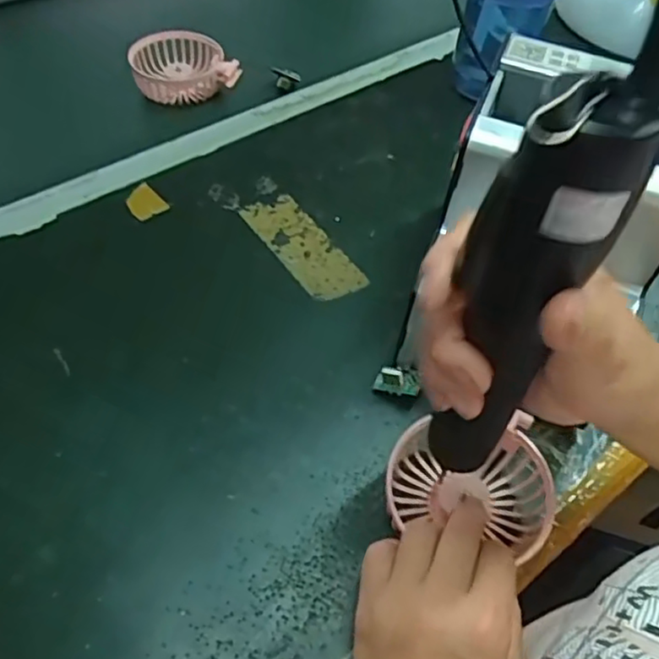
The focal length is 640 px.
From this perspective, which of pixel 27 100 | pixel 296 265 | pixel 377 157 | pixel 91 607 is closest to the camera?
pixel 91 607

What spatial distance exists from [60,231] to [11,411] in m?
0.149

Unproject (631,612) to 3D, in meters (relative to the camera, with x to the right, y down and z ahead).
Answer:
(0.121, 0.113, 0.255)

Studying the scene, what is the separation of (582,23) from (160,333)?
64.4 centimetres

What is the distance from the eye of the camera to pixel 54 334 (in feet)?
1.361

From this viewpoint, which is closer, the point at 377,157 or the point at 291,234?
the point at 291,234

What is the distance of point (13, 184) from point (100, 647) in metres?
1.008

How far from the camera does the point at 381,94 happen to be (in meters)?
0.604

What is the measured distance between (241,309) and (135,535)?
0.165m

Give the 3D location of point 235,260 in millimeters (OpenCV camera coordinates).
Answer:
(-69, -50, 465)

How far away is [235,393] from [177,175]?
205 millimetres

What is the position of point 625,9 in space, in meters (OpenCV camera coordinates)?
(0.339, -0.366, 0.729)

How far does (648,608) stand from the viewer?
0.250 meters

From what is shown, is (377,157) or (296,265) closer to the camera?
(296,265)

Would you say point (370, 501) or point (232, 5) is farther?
point (232, 5)

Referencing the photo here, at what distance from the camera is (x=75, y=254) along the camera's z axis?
1.491ft

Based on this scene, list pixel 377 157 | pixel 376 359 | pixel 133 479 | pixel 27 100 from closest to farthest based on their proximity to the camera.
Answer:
pixel 133 479
pixel 376 359
pixel 377 157
pixel 27 100

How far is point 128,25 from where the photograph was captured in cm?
104.0

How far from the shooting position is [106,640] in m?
0.313

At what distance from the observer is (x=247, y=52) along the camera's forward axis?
3.913ft

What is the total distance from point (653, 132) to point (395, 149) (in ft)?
1.299

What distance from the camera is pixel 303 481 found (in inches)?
14.58

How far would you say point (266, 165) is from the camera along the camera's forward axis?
1.722 ft
